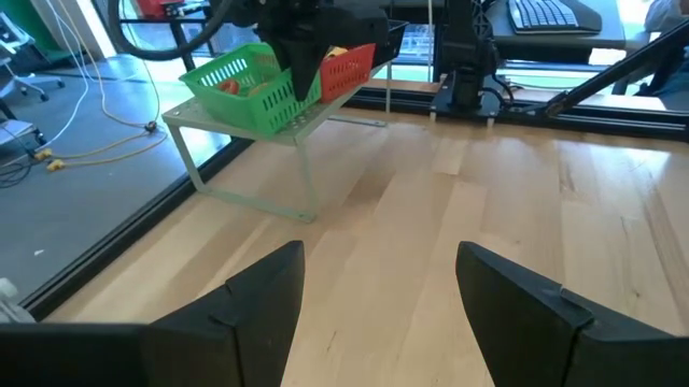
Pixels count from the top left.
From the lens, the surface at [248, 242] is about 461 millimetres away.
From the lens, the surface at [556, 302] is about 67 millimetres away.
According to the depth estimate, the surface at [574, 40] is 807 millimetres from the camera.
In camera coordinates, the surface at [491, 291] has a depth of 84 millimetres.
